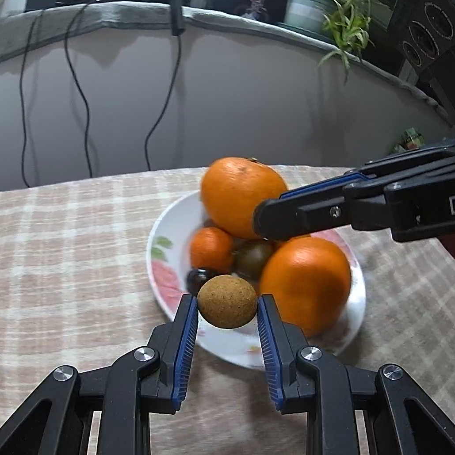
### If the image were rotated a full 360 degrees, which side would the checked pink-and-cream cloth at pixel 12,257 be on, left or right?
Left

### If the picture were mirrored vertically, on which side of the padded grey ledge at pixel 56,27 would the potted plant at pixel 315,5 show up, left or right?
Right

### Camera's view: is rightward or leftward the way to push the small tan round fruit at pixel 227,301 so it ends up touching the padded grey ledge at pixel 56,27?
Leftward

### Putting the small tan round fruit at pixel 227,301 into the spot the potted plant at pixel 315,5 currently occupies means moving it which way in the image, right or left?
Right

